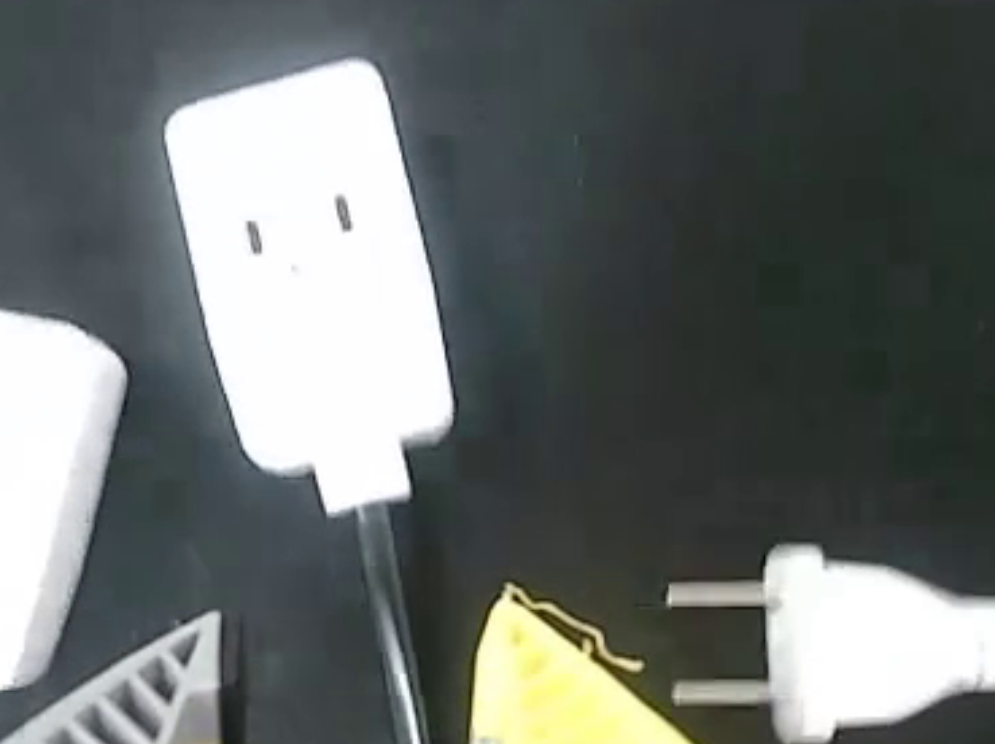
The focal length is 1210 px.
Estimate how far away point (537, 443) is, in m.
0.188
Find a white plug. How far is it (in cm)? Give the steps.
Position in the image: (869, 642)
Edge pixels: (885, 567), (885, 723)
Apparent size = 723 - 567 = 156 px
Real size: about 2.2 cm
Depth = focal length * real size / apparent size = 1210 * 2.2 / 156 = 17.1 cm
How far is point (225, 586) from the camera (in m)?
0.181
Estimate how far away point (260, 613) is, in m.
0.180
